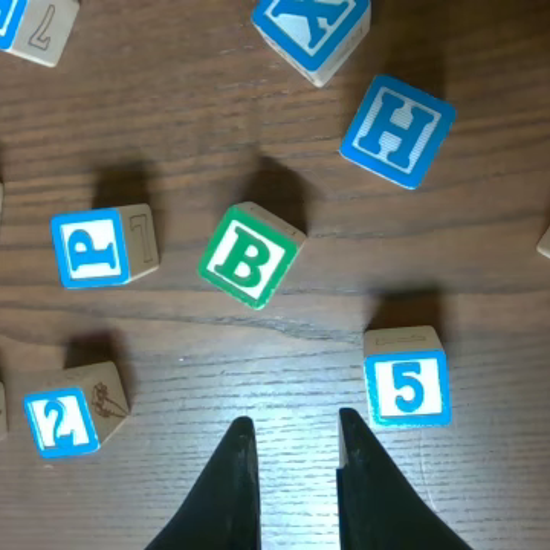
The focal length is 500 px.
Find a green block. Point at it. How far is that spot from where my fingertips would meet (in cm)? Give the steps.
Where the fingertips would meet: at (281, 455), depth ≈ 9.5 cm
Green block: at (254, 245), depth ≈ 18.4 cm
Forward = object depth − fingertip depth = 18.4 − 9.5 = 8.9 cm
Right of the fingertips ≈ -1.0 cm
Down from the fingertips ≈ -4.5 cm
Total distance = √(forward² + right² + down²) = √(8.9² + (-1.0)² + (-4.5)²) = 10.0 cm
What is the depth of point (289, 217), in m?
0.210
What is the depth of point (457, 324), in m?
0.208
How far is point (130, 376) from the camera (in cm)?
23.6
